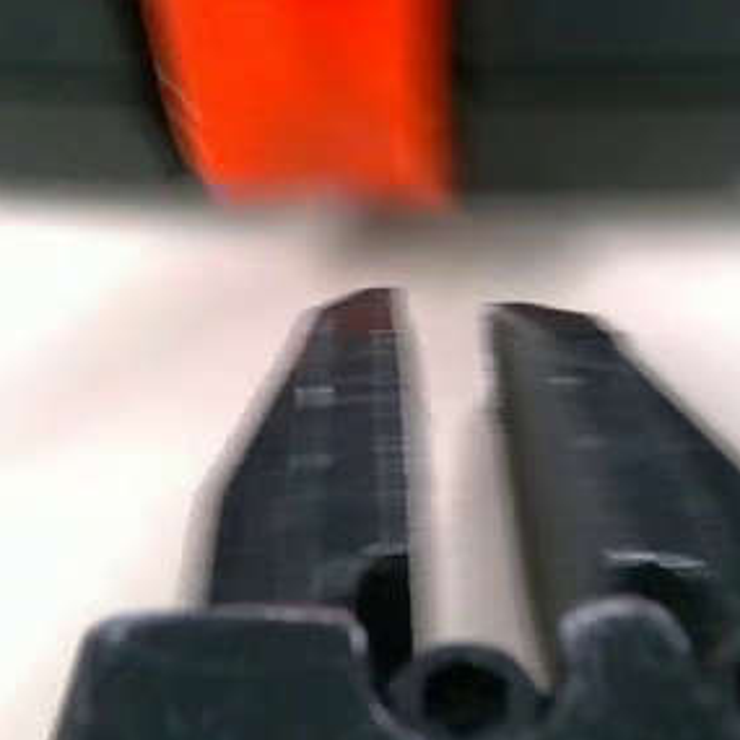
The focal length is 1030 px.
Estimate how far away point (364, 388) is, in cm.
8.3
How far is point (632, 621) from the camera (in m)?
0.06
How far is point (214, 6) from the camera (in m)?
0.09
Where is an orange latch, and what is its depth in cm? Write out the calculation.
Location: (289, 19)
Opposite edges: (146, 22), (453, 22)
Size in pixels = 453 - 146 = 307 px
True size: about 2.8 cm
Distance from the camera = focal length * true size / size in pixels = 1030 * 2.8 / 307 = 9.4 cm
